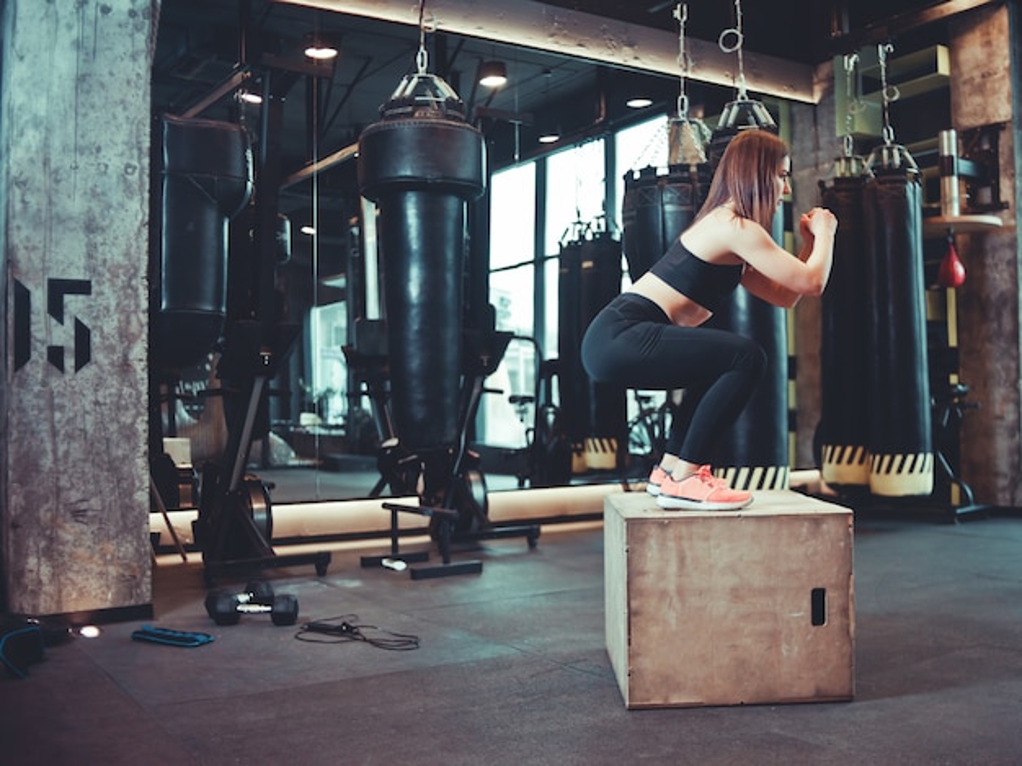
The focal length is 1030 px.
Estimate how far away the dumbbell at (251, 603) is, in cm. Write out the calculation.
Edge pixels: (204, 604), (299, 605)
True span ≈ 36.6 cm
Span in the image = √((299 − 204)² + (605 − 604)²) = 95 px
Distance = focal length × true span ÷ span in the image = 1030 × 36.6 ÷ 95 = 396.8 cm
